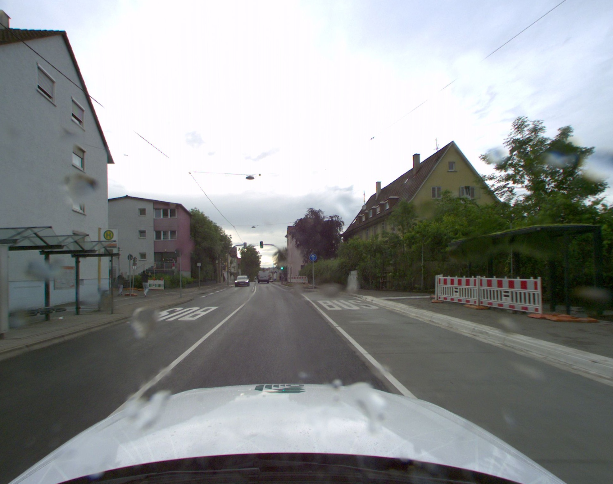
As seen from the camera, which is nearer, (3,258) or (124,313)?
(3,258)

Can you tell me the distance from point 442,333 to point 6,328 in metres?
10.2

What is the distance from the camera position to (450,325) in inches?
329

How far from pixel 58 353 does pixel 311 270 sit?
1383 inches

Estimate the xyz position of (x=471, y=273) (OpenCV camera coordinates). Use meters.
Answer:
(6.80, 1.35, 13.30)

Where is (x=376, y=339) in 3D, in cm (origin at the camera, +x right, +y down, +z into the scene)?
(152, 215, 670)

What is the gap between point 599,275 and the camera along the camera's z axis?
920 centimetres

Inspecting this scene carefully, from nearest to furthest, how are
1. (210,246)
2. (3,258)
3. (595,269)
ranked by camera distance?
(3,258)
(595,269)
(210,246)

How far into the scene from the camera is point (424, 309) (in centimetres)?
1055

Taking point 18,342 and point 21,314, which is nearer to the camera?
point 18,342

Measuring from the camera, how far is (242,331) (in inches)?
297

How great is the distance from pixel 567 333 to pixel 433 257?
38.3 feet

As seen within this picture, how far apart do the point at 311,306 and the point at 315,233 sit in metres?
33.1

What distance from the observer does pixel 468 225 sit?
18205 millimetres

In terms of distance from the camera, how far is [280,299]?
55.3 feet

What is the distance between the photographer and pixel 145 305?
1364cm

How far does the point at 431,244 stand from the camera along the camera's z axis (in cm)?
1782

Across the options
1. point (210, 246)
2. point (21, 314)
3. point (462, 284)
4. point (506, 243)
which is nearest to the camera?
point (21, 314)

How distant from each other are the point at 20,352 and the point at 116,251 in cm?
739

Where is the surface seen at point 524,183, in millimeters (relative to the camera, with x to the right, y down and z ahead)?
(9976, -2578, 15471)

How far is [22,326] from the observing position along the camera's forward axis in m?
7.58

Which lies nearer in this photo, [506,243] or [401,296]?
[506,243]

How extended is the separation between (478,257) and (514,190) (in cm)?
358
